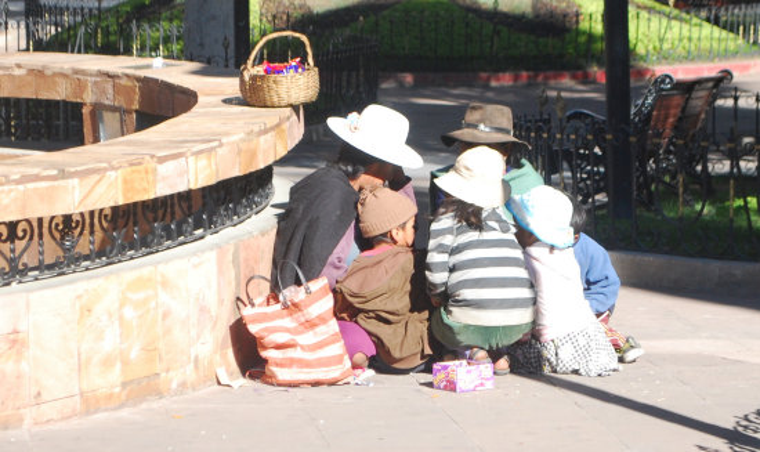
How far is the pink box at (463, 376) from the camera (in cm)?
1081.6
